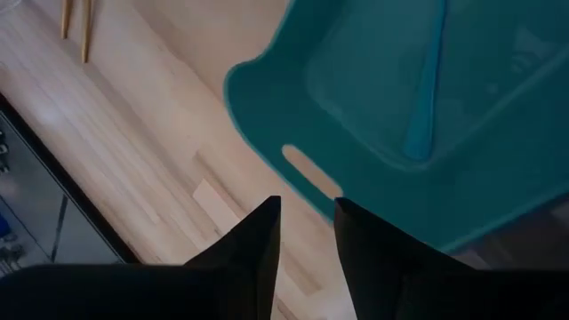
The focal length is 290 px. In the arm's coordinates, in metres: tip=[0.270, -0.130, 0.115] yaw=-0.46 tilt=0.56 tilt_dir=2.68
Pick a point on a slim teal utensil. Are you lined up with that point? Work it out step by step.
Slim teal utensil: pixel (418, 148)
Where the gripper would land: (391, 140)
Offset right in the image: about 0.019 m
Offset up in the image: about -0.002 m
Image right, in the arm's axes = (cos(yaw), sin(yaw)) = (cos(-0.46), sin(-0.46)) = (0.896, -0.444)
Image up, in the arm's axes = (-sin(yaw), cos(yaw)) = (0.444, 0.896)
Move = offset right * image right + offset up * image up = 0.019 * (0.896, -0.444) + (-0.002) * (0.444, 0.896) = (0.016, -0.010) m
New position = tip + move = (0.270, -0.130) + (0.016, -0.010) = (0.286, -0.140) m
Length of the move = sqrt(0.016^2 + (-0.010)^2) = 0.019 m
Lined up (within 0.02 m)? 0.019 < 0.02, so yes
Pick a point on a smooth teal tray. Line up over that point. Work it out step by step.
Smooth teal tray: pixel (329, 96)
Where the gripper would land: (391, 140)
Offset right in the image: about -0.048 m
Offset up in the image: about 0.029 m
Image right, in the arm's axes = (cos(yaw), sin(yaw)) = (cos(-0.46), sin(-0.46)) = (0.896, -0.444)
Image up, in the arm's axes = (-sin(yaw), cos(yaw)) = (0.444, 0.896)
Move = offset right * image right + offset up * image up = -0.048 * (0.896, -0.444) + 0.029 * (0.444, 0.896) = (-0.030, 0.047) m
New position = tip + move = (0.270, -0.130) + (-0.030, 0.047) = (0.240, -0.083) m
Length of the move = sqrt((-0.030)^2 + 0.047^2) = 0.056 m
Lined up before the move (within 0.02 m)? 0.056 >= 0.02, so no
